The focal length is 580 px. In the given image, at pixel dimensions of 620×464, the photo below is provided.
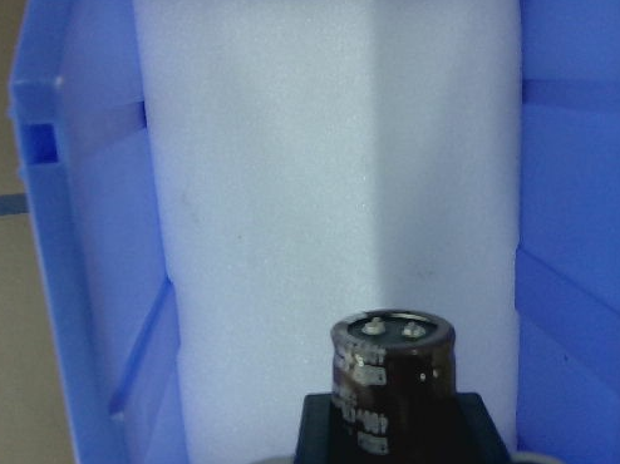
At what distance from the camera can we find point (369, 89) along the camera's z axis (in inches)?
11.33

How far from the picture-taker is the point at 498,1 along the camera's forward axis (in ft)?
0.925

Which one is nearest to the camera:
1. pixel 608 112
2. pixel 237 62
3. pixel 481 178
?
pixel 608 112

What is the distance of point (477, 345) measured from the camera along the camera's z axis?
1.079 feet

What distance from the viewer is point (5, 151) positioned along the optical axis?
0.288 metres

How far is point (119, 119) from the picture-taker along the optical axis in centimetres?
23.2

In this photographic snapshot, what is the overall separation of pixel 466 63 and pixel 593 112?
0.245 feet

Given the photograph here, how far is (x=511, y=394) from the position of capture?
33.9cm

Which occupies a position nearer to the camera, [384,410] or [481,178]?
[384,410]

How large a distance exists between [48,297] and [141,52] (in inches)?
5.50

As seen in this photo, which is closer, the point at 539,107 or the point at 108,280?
the point at 108,280

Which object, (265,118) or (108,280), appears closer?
(108,280)

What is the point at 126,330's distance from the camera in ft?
0.724

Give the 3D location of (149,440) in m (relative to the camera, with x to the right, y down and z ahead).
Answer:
(-0.062, 0.082, 0.236)

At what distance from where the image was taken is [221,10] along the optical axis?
272 mm

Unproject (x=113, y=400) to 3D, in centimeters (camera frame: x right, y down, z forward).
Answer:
(-6.5, 5.6, 20.0)

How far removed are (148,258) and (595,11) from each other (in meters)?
0.216

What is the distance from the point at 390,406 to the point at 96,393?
0.339 feet

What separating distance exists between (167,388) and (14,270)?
10.1 centimetres

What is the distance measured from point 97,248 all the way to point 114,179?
3.6cm

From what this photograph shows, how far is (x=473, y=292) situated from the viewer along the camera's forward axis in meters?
0.321

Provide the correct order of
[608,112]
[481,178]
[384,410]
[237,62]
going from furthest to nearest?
[481,178], [237,62], [608,112], [384,410]

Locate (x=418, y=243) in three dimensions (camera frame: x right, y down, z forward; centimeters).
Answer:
(5.9, 0.6, 31.0)
